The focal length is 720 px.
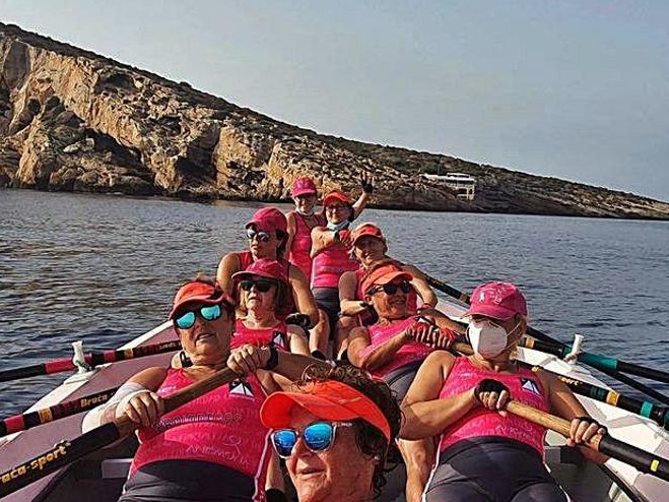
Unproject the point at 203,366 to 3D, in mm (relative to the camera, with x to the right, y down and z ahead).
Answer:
(-692, 617, 3914)

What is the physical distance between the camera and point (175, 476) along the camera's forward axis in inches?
131

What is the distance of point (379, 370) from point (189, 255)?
21.6 metres

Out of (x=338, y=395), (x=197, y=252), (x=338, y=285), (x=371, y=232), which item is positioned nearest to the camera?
(x=338, y=395)

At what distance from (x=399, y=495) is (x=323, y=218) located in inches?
181

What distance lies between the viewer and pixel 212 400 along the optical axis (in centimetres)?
364

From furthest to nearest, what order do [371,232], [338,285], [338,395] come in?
[338,285] > [371,232] > [338,395]

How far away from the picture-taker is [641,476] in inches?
165

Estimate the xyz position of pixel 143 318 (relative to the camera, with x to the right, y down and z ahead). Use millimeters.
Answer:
(-3535, 1267, 13801)

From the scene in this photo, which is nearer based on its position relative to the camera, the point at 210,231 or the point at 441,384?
the point at 441,384

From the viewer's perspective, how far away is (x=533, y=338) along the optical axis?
22.0 ft

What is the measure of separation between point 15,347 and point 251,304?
768 cm

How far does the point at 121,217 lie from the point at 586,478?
4304cm

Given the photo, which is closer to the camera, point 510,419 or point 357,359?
point 510,419

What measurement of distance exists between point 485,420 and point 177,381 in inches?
63.7

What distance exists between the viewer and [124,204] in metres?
61.7

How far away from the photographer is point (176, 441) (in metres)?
3.47

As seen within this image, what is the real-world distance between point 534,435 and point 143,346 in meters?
3.95

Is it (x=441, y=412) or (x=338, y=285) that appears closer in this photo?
(x=441, y=412)

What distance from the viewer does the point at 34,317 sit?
43.8 ft

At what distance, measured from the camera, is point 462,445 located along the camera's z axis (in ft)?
11.8

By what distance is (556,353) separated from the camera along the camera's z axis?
668 cm

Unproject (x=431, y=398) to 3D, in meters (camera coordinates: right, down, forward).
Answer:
(0.55, 0.83, 4.01)
